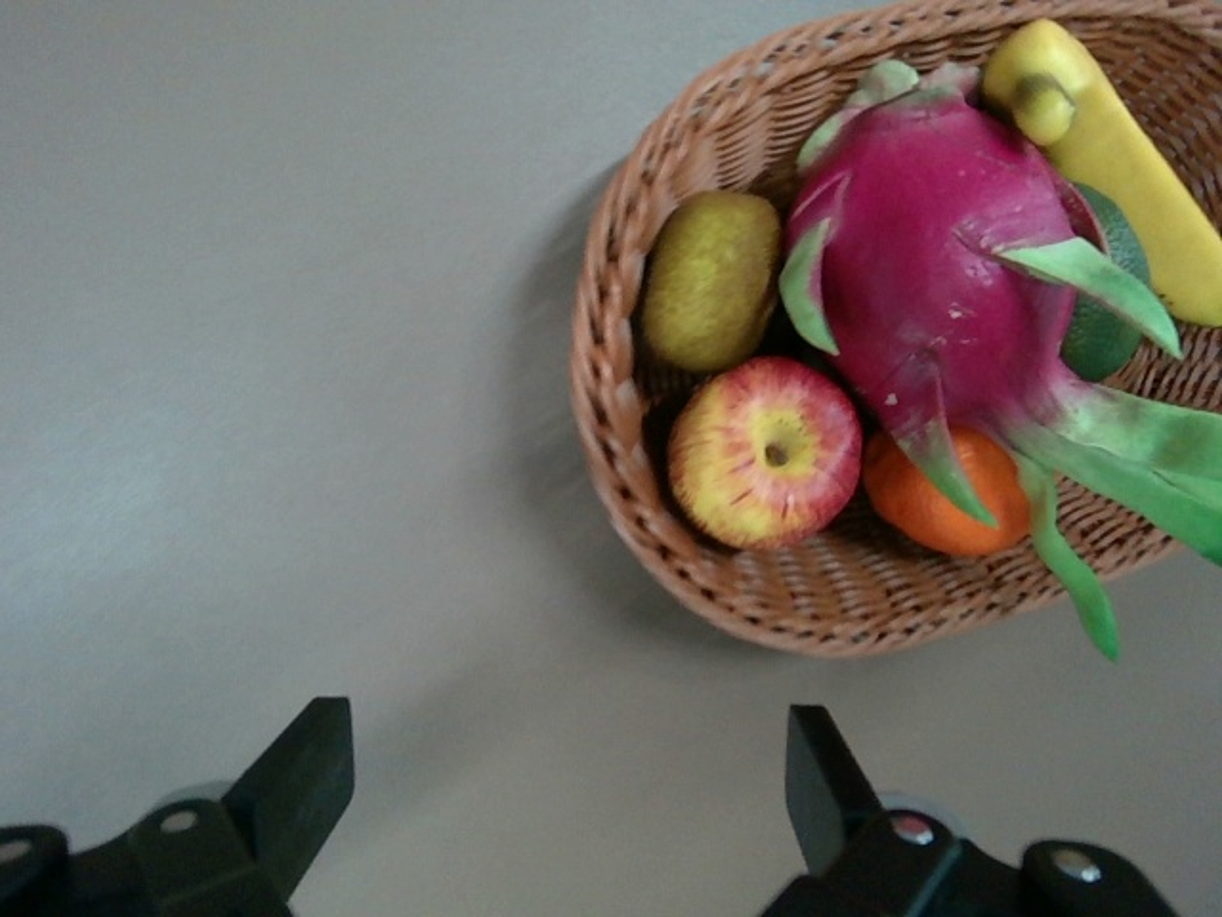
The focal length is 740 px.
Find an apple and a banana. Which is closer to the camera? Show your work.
Apple: at (766, 440), depth ≈ 26.6 cm
Banana: at (1041, 81), depth ≈ 23.7 cm
Depths: 23.7 < 26.6
Closer to the camera: banana
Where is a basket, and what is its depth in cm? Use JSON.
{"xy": [854, 591], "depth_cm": 31.4}
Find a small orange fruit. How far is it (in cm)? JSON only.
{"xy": [905, 497], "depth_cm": 29.7}
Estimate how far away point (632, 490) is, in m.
0.268
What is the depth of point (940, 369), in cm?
25.0
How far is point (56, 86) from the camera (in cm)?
26.9
